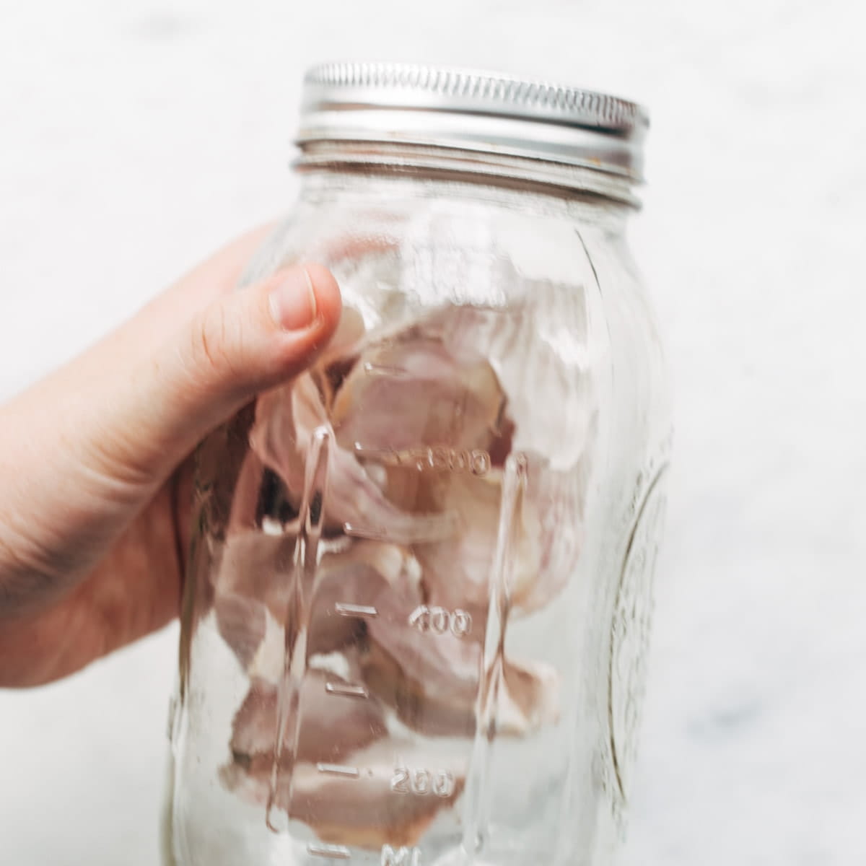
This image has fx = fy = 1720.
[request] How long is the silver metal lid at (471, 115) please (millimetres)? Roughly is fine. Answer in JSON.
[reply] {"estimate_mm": 71}
